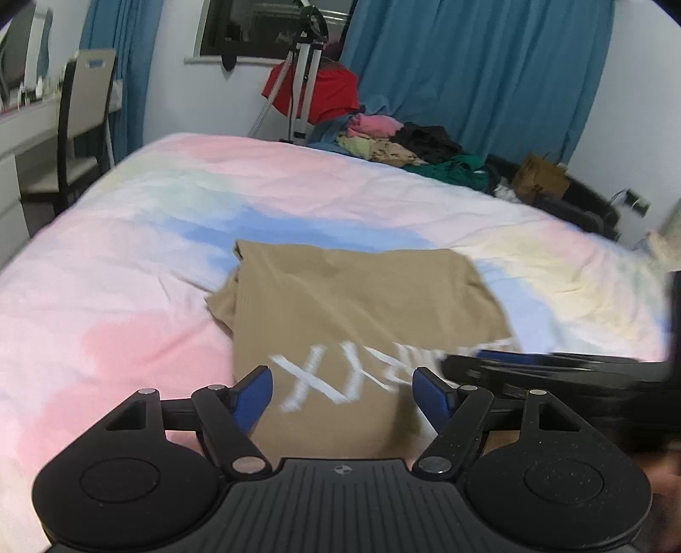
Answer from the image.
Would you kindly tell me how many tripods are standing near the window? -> There is one tripod near the window.
Which is farther away in this picture, the spot at pixel (x=161, y=374) or the spot at pixel (x=314, y=110)? Format: JSON -> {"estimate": "spot at pixel (x=314, y=110)"}
Seen from the camera, which is farther off, the pastel bedspread at (x=127, y=255) or the spot at pixel (x=340, y=185)? Format: JSON -> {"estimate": "spot at pixel (x=340, y=185)"}
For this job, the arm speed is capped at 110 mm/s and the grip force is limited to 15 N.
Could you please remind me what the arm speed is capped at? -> 110 mm/s.
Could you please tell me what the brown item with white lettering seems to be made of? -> Soft fabric.
closer one? the spot at pixel (x=178, y=333) / the spot at pixel (x=374, y=230)
Format: JSON -> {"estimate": "spot at pixel (x=178, y=333)"}
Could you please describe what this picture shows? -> A black gripper with blue pads is in front of a brown cloth with white lettering on a pastel-coloured bed, with a chair, a tripod, blue curtains and a pile of clothes in the background.
